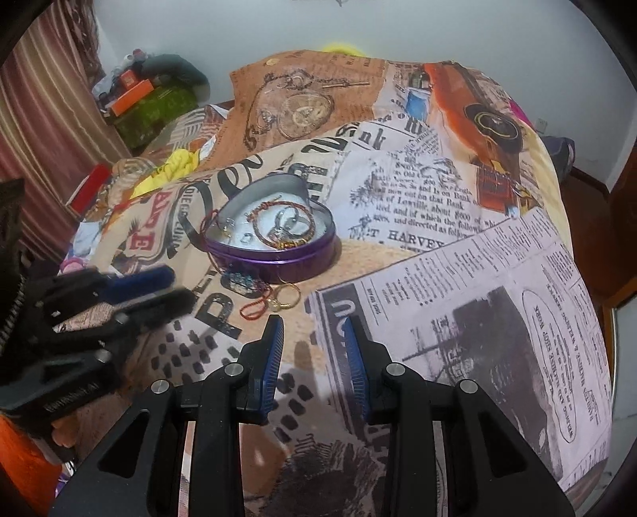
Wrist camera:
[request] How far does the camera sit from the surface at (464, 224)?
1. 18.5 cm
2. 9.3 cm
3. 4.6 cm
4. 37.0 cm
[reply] 1.
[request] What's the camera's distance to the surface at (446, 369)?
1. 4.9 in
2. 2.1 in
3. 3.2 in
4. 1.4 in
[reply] 1.
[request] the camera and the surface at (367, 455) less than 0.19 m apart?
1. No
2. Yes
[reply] 2.
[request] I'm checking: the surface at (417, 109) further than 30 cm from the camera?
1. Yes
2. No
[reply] 1.
